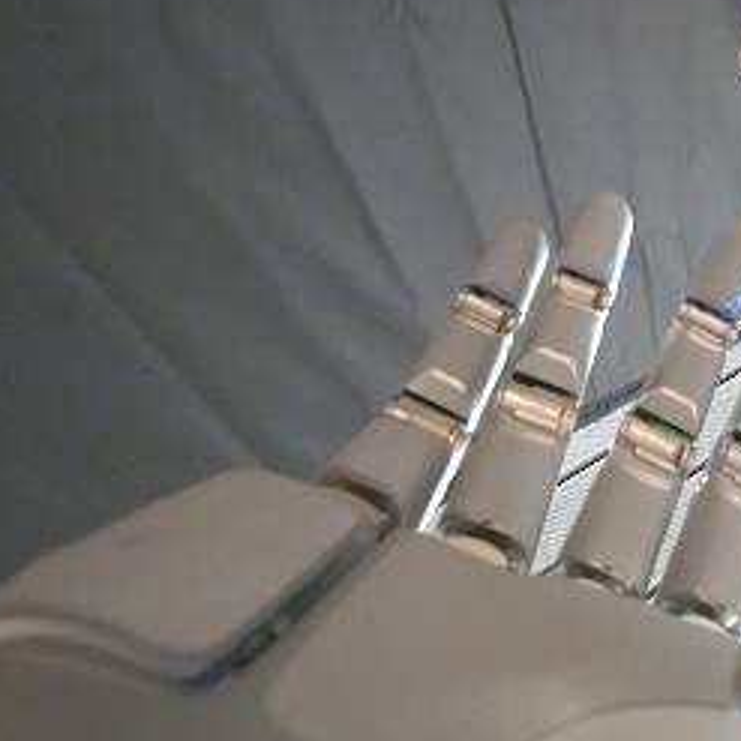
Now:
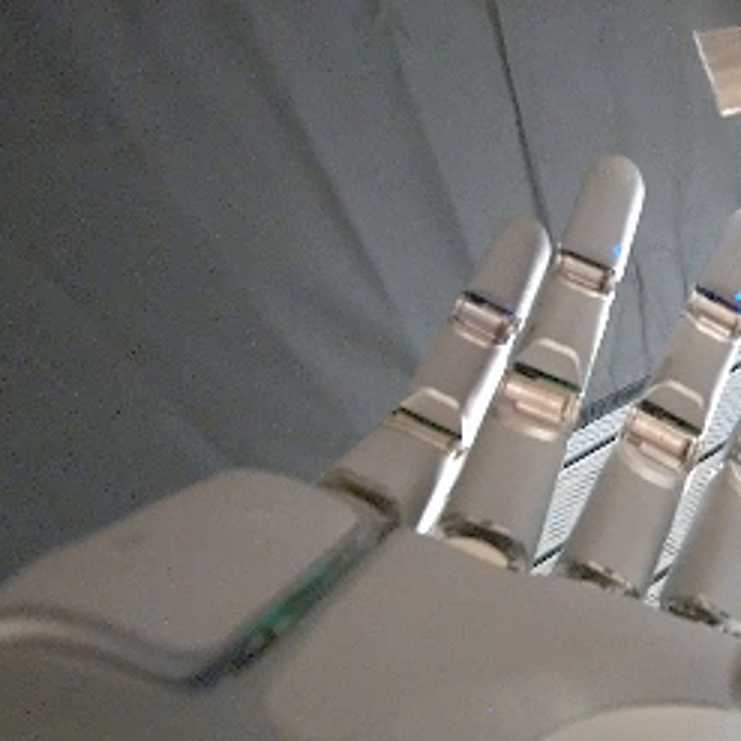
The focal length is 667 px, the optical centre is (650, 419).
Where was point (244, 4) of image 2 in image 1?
[267, 0]
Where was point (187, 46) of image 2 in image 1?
[213, 42]
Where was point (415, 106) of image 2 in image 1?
[430, 99]
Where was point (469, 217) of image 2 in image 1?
[483, 209]
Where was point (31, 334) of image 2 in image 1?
[64, 330]
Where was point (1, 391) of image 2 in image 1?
[35, 388]
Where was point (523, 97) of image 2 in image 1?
[534, 88]
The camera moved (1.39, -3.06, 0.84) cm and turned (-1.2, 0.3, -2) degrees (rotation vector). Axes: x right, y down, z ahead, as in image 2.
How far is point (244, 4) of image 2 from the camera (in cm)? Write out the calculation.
In image 1: (267, 0)
Lens distortion: small, but non-square pixels can throw off triangulation
Depth ≈ 44.8 cm
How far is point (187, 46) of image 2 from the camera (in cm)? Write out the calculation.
In image 1: (213, 42)
Lens distortion: small, but non-square pixels can throw off triangulation
Depth ≈ 44.5 cm
